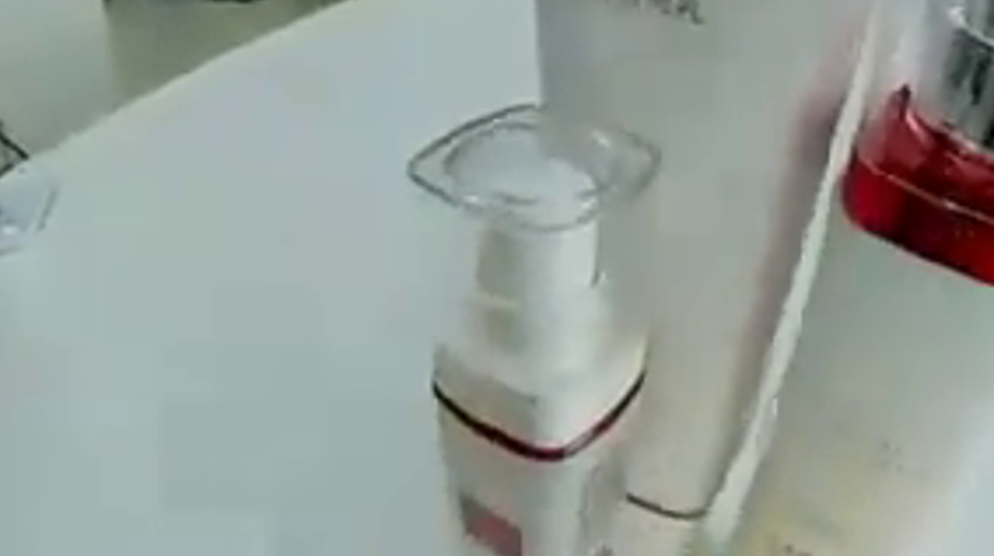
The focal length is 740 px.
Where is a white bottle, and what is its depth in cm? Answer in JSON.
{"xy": [537, 379], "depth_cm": 10.5}
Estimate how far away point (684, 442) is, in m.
0.139
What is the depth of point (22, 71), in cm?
149.2
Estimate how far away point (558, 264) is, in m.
0.100
